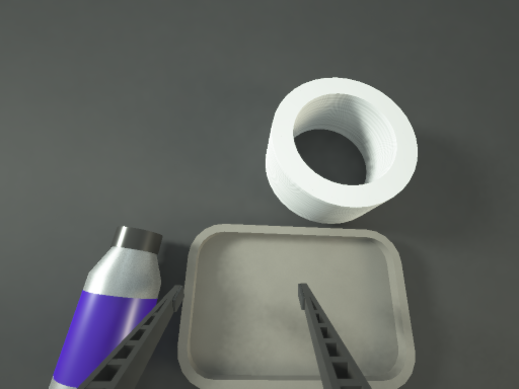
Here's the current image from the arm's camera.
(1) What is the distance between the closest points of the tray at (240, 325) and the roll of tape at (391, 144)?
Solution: approx. 0.7 cm
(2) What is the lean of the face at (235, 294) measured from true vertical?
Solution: approx. 90 degrees
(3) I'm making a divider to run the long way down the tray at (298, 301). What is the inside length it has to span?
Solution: approx. 14.4 cm
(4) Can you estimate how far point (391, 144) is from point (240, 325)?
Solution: approx. 17.1 cm
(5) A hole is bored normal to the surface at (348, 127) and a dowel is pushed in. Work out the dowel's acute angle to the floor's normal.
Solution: approx. 90 degrees
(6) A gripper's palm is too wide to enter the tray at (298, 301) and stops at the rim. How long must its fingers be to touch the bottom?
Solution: approx. 0.9 cm
